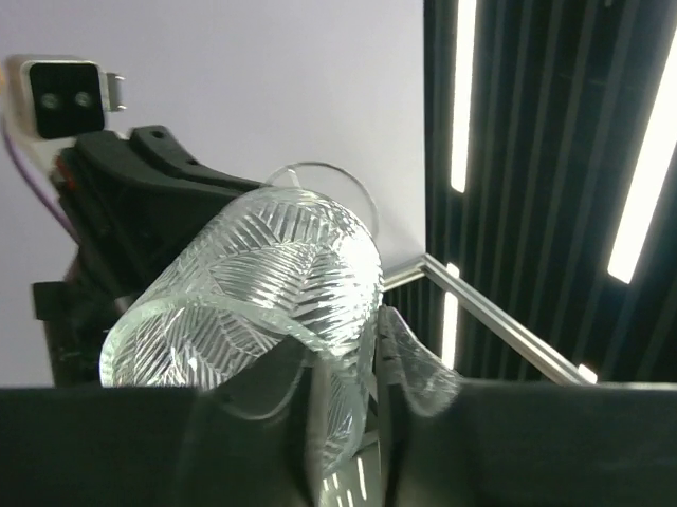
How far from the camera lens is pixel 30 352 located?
28.52 inches

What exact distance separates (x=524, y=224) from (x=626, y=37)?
3.296ft

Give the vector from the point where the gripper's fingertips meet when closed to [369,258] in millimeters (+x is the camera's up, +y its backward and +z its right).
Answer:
(17, -1, 8)

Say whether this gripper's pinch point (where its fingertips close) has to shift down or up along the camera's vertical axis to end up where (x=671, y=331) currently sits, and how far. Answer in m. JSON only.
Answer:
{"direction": "down", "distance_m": 0.323}

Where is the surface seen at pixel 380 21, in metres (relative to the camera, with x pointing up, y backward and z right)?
(0.372, -0.728, 0.067)

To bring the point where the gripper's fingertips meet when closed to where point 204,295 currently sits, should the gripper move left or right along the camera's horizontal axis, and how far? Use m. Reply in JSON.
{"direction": "left", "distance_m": 0.037}

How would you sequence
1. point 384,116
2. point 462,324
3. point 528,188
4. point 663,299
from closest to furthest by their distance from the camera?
1. point 384,116
2. point 663,299
3. point 528,188
4. point 462,324

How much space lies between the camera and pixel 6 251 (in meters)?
0.644

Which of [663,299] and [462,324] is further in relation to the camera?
[462,324]

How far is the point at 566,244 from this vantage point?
87.90 inches

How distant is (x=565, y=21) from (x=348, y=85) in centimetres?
154.5

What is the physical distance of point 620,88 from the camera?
1.686 m

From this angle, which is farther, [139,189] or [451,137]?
[451,137]

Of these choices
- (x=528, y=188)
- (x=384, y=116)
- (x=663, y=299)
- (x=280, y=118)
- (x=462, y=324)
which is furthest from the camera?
(x=462, y=324)

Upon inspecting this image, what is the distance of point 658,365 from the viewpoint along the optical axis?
2.055 metres

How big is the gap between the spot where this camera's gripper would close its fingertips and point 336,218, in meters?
0.031

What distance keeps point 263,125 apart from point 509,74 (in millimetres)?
1806

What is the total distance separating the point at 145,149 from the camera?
25.6 centimetres

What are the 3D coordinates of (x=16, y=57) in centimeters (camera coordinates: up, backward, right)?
(10.5, -24.8, -17.1)

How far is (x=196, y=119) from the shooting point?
0.673 meters

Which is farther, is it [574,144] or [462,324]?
[462,324]

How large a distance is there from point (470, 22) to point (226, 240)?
242.5cm

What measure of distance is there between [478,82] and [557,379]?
193.4 cm

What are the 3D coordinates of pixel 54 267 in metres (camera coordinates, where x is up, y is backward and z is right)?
(-0.021, -0.682, -0.416)

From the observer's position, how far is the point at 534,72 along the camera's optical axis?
79.41 inches

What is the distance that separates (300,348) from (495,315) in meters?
0.816

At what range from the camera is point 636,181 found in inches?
63.20
